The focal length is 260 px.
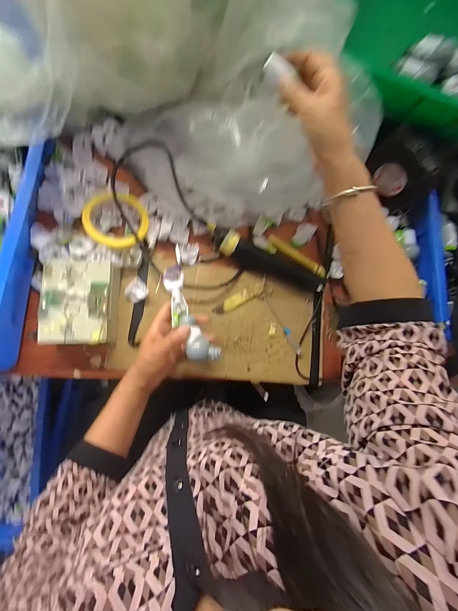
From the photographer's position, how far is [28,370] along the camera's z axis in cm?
40.5

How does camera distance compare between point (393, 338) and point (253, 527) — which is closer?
point (253, 527)

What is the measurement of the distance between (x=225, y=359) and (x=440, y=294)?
1.274 ft

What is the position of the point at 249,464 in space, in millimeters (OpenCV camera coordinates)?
(18, 140, 231)

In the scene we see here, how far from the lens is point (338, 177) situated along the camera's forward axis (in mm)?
297

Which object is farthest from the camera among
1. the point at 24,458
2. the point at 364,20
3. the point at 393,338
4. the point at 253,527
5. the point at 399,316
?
the point at 364,20

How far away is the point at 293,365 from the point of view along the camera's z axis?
468 millimetres

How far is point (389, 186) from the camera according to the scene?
1.651 ft

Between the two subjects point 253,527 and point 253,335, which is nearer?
point 253,527

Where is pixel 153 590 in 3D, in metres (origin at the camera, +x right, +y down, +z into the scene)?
(-0.050, 0.190, 0.175)

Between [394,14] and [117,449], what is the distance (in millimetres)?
1153

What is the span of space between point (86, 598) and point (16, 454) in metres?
0.615

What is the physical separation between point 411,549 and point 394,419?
0.088 m

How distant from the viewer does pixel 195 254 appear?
0.464 m

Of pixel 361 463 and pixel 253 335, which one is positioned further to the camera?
pixel 253 335

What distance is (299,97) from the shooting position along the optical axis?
0.288m

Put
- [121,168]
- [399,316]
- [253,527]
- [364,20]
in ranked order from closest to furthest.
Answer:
[253,527]
[399,316]
[121,168]
[364,20]

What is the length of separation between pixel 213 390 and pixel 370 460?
1.333 feet

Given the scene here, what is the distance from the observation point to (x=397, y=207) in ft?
1.700

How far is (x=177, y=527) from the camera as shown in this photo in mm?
206

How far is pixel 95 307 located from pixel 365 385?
359 millimetres

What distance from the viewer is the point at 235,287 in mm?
472

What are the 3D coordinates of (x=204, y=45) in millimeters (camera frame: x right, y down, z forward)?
(-38, -392, 397)
